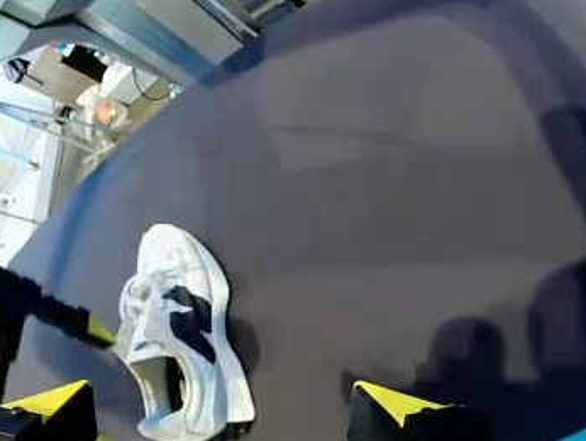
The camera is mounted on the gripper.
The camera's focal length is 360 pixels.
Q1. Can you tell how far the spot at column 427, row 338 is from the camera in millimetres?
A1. 299 millimeters

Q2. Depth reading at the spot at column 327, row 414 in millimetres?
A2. 318 millimeters

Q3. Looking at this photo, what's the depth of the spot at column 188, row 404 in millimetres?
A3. 308 millimeters

